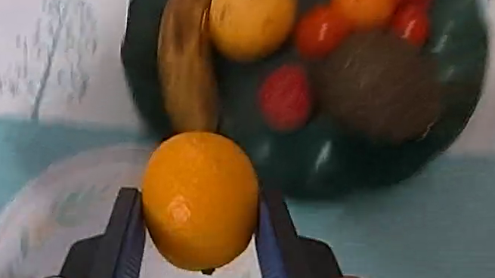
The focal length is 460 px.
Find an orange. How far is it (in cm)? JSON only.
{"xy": [199, 200], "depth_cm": 10.6}
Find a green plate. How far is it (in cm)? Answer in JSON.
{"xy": [461, 45], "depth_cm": 25.3}
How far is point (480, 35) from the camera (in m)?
0.249
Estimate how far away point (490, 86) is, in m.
0.258
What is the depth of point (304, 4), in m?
0.310
